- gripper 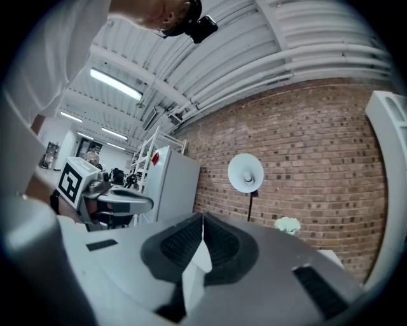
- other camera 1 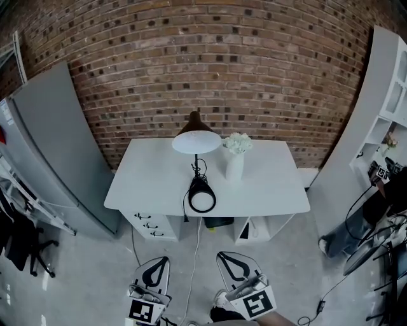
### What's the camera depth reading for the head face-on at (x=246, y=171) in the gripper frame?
39.6cm

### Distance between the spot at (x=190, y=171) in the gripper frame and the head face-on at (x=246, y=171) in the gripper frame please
87.9cm

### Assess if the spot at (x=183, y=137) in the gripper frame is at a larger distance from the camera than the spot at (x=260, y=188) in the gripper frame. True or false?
true

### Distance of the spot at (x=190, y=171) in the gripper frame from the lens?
119.3cm

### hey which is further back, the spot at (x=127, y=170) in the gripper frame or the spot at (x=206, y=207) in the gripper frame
the spot at (x=127, y=170) in the gripper frame

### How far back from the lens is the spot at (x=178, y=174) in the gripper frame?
106.8cm

